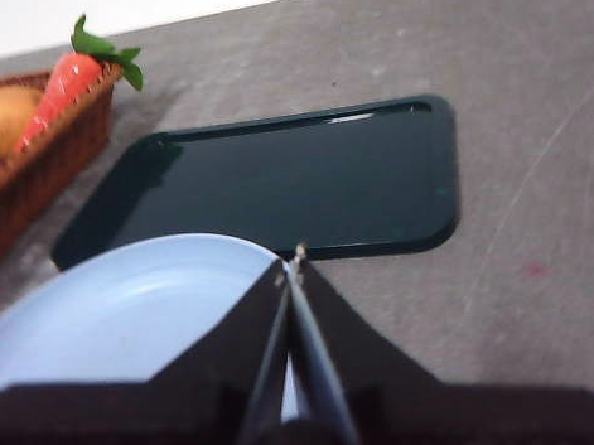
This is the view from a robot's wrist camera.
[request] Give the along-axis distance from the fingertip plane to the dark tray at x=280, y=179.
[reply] Something like 25.3 centimetres.
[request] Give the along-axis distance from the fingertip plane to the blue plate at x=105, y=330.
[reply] Something like 15.1 centimetres.
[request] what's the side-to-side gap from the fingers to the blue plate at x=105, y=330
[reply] About 10.0 centimetres to the left.
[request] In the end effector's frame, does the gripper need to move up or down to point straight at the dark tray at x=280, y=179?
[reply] It's down in the gripper's frame.
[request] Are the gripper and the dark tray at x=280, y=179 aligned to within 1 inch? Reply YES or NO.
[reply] NO.
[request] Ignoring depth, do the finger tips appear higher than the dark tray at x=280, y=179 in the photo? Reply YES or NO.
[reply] NO.
